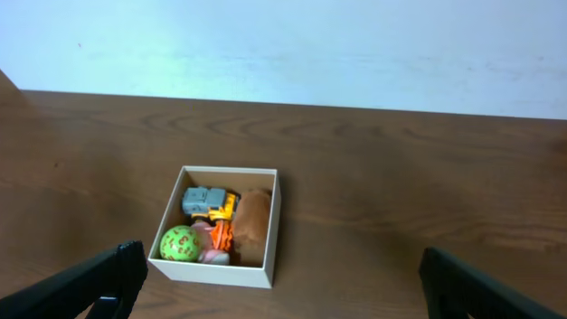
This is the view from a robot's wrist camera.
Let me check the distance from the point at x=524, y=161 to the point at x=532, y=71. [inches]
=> 7.7 inches.
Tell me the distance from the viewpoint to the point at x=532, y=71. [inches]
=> 25.2 inches.
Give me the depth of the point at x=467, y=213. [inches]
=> 22.6 inches.
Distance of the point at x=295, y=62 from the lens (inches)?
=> 27.9 inches.
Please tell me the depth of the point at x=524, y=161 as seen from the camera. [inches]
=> 25.2 inches.
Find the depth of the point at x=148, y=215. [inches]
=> 24.5 inches.
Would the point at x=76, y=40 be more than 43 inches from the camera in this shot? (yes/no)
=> No.
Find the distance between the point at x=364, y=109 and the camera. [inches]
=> 30.7 inches.
